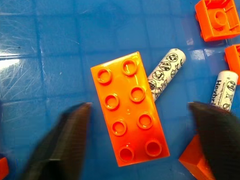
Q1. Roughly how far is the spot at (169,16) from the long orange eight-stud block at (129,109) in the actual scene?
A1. 0.093 m

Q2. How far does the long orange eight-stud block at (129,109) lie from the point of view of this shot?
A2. 0.102 m

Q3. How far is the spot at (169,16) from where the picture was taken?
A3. 0.149 m

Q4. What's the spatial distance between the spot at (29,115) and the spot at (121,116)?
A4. 0.055 m

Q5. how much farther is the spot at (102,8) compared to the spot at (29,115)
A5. 0.027 m

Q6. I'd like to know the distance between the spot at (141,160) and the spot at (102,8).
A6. 0.107 m

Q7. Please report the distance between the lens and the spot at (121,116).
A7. 0.102 m

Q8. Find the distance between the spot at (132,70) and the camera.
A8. 0.104 m

